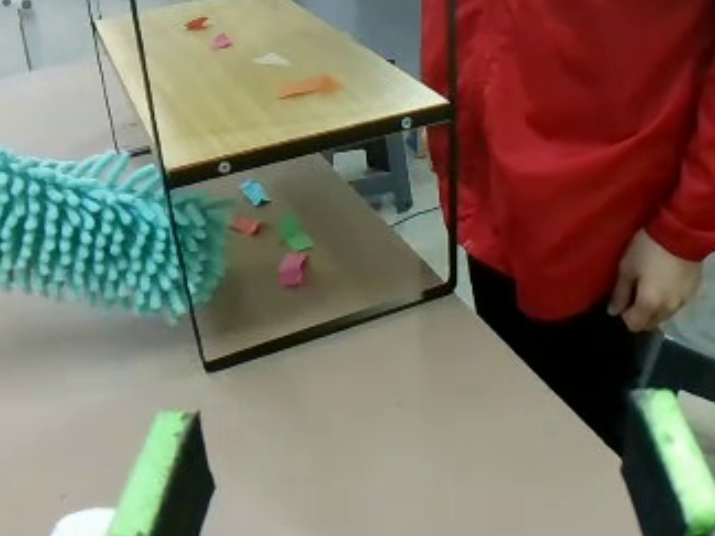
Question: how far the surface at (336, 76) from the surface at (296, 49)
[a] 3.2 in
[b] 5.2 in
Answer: a

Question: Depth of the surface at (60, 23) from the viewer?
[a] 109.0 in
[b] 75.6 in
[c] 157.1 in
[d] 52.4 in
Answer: c

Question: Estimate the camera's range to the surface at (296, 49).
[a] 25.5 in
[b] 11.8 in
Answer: a

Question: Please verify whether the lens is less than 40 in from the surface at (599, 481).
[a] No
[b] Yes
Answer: b

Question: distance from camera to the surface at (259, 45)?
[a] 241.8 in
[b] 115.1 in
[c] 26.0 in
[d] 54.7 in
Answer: c

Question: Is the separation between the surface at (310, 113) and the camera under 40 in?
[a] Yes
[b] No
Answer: a

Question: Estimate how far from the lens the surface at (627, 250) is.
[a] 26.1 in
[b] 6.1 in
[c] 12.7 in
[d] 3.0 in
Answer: a

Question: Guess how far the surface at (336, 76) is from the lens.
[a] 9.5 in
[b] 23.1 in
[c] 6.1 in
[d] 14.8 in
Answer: b

